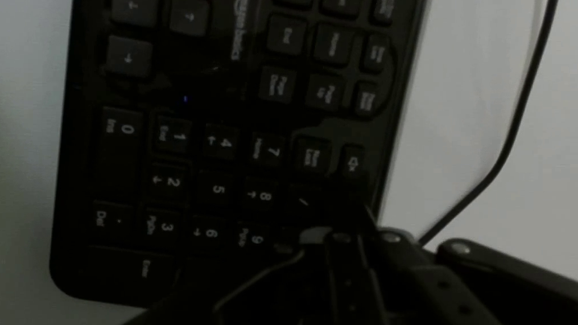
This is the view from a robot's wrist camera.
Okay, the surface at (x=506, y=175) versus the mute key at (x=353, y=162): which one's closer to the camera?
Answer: The mute key at (x=353, y=162)
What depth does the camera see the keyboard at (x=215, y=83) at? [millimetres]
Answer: Around 166 millimetres
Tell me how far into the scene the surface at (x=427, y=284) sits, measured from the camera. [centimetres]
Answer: Around 9.8 centimetres
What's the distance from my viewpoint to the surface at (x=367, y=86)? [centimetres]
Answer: Around 17.5 centimetres
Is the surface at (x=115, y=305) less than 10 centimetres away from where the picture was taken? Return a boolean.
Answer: False
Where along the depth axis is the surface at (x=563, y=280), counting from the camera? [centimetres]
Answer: Around 11.0 centimetres
